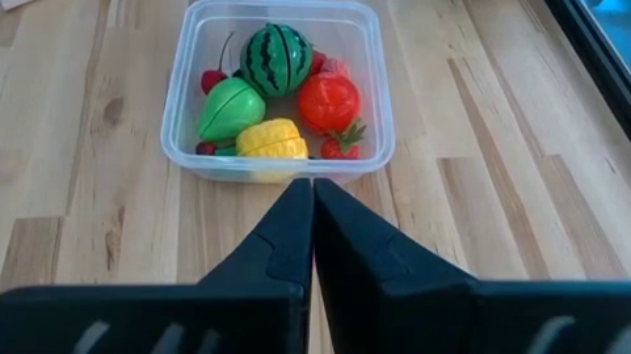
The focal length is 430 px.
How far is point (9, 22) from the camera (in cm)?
45.9
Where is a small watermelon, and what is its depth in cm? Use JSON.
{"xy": [277, 55], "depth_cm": 36.7}
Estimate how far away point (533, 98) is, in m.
0.409
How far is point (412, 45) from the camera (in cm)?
44.5
